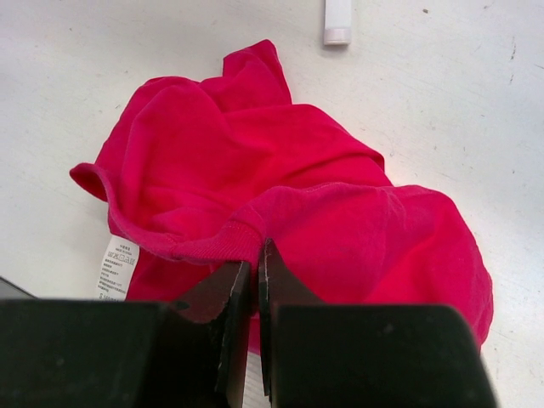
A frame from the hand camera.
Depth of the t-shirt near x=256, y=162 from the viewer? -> 12.2in
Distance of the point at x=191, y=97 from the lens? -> 11.7in
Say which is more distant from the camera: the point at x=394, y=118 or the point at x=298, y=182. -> the point at x=394, y=118
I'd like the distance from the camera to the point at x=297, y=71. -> 14.7in
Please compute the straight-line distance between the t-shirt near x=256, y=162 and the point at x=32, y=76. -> 11.2in
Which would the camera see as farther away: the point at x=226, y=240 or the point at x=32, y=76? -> the point at x=32, y=76
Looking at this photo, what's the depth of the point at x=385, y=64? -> 14.8in
